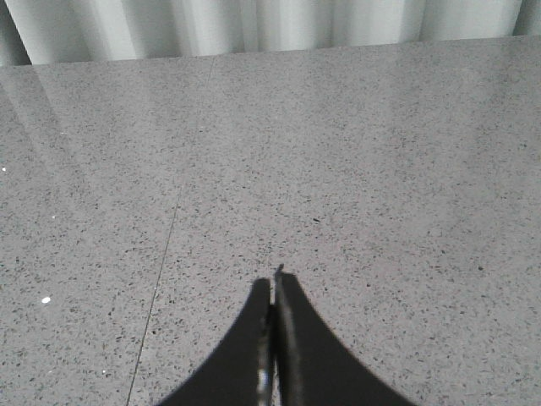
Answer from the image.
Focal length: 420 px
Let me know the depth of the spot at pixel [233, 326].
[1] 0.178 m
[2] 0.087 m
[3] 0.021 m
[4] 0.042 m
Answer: [2] 0.087 m
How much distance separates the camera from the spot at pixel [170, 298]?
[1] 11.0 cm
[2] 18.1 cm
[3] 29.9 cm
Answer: [3] 29.9 cm
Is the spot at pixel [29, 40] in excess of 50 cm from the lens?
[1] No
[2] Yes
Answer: [2] Yes
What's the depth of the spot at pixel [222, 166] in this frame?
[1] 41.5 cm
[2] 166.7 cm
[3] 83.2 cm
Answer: [1] 41.5 cm
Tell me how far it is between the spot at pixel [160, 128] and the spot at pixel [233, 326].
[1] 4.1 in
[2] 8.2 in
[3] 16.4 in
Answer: [3] 16.4 in
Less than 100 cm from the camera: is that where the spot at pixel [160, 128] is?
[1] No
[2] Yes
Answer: [2] Yes
